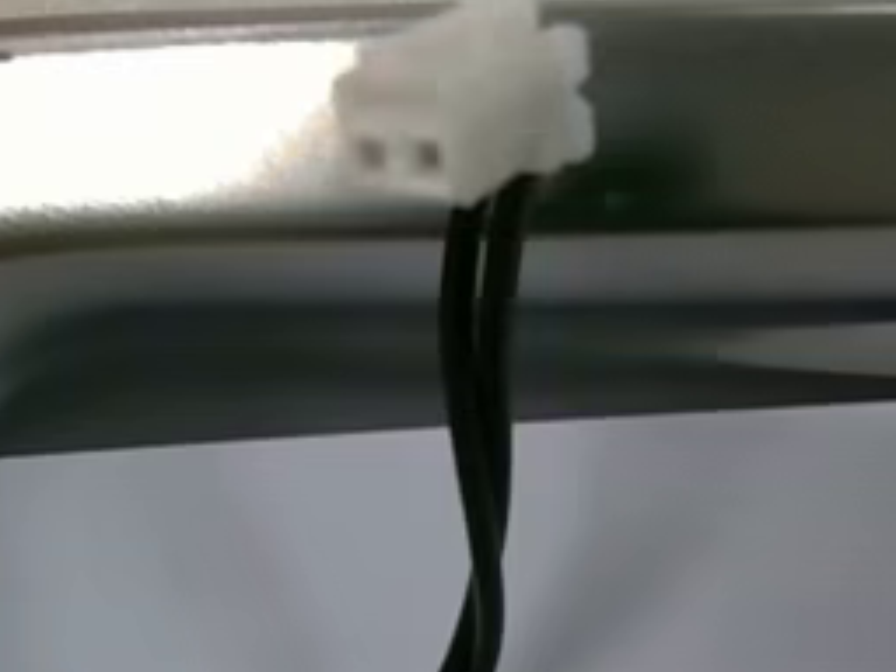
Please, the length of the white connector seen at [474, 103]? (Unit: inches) 0.5 in or so.
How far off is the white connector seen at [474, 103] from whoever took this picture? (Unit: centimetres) Estimated at 7.0 cm.
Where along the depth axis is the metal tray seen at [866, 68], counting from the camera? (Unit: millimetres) Around 70 mm.
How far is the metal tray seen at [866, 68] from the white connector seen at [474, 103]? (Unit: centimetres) That's roughly 2.0 cm.
